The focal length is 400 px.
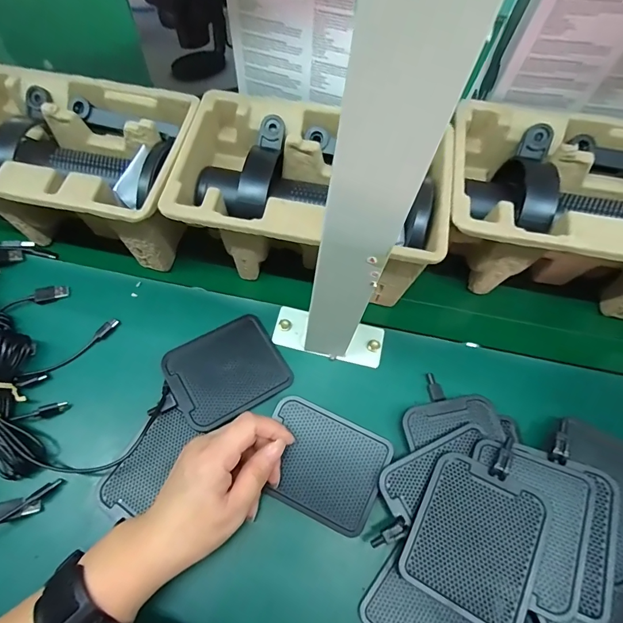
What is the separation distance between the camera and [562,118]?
379mm

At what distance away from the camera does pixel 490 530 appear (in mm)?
305

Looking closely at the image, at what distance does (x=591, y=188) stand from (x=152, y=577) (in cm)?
47.1

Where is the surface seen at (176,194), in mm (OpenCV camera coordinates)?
(-111, -95, 318)

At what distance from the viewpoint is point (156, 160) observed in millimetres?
331

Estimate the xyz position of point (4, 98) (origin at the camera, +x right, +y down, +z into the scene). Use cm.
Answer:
(-31.5, -21.7, 38.3)

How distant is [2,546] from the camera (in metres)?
0.290

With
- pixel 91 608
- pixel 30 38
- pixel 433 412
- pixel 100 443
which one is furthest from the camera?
pixel 30 38

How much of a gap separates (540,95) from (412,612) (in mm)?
443

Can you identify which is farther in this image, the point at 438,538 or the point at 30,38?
the point at 30,38

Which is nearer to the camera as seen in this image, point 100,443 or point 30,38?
point 100,443

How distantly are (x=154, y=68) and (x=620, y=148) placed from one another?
49.5 cm

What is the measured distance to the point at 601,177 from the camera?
1.289ft

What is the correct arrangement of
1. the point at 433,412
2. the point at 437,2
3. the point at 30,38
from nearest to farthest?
the point at 437,2
the point at 433,412
the point at 30,38

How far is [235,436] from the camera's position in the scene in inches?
10.77

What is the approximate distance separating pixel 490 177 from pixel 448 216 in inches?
4.99

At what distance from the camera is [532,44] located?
34.8 cm

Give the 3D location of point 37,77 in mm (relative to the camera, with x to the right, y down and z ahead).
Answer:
(-268, -228, 369)

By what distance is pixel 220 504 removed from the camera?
25.9cm

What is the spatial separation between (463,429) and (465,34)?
0.292 m

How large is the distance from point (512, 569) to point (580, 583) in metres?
0.040

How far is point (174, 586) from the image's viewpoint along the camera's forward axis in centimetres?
29.6

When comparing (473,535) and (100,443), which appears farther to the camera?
(100,443)
